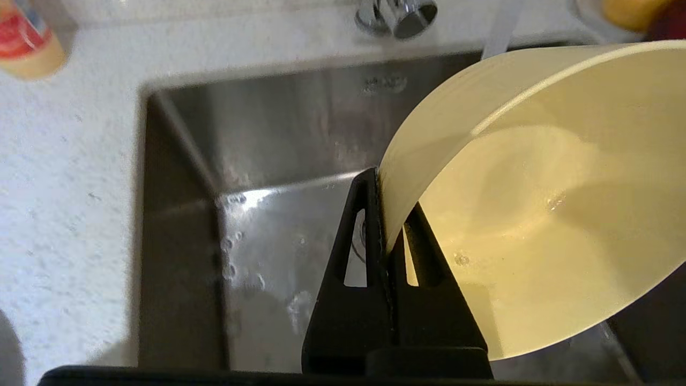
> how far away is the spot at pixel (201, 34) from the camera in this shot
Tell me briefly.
It's roughly 0.394 metres from the lens.
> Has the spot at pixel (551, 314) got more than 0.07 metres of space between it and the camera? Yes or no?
Yes
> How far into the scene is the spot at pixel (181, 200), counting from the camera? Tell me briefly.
Estimated at 0.376 metres.
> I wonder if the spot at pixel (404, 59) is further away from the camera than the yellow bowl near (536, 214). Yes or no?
Yes
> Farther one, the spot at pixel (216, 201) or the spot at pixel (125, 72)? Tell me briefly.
I'd go with the spot at pixel (216, 201).
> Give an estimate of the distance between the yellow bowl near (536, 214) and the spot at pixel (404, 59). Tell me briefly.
That's roughly 0.290 metres.
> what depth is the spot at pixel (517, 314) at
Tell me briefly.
Approximately 0.148 metres.
